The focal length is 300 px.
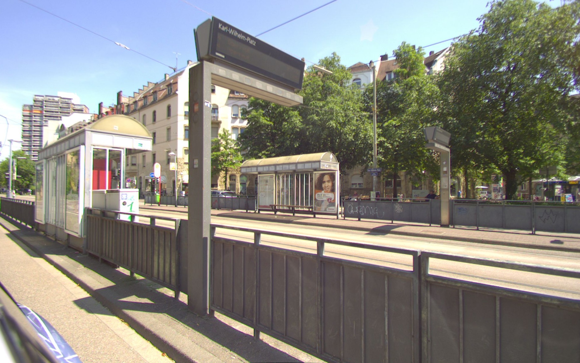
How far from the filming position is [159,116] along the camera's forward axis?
47996mm

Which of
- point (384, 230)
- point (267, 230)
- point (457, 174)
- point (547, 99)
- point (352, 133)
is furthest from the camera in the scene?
point (457, 174)

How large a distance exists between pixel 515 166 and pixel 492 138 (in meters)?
2.15

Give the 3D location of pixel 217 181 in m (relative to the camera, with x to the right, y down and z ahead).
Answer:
(-10.13, 0.12, 45.24)

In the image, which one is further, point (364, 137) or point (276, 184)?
point (364, 137)

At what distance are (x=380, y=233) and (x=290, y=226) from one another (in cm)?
365

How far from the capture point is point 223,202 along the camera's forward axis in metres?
19.1

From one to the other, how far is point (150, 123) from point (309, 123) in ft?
112

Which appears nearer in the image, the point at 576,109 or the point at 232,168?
the point at 576,109

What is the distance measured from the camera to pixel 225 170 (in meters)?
42.3

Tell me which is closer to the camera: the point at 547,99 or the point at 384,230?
the point at 384,230

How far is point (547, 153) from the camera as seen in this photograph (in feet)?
51.7

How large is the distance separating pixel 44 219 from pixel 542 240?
538 inches

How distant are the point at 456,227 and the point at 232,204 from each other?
12.2 metres

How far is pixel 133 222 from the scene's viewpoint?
4540mm

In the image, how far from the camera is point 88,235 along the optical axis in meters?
5.99

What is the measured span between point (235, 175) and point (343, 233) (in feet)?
121

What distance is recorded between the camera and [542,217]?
28.7 feet

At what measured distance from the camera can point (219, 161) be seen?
140 feet

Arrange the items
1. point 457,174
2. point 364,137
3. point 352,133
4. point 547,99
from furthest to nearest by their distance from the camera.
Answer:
point 457,174 → point 352,133 → point 364,137 → point 547,99

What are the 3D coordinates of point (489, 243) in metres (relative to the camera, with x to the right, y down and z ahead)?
(5.37, 1.61, 7.93)

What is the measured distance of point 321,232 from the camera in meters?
10.5

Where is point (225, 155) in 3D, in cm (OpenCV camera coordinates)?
(-818, -331, 4088)
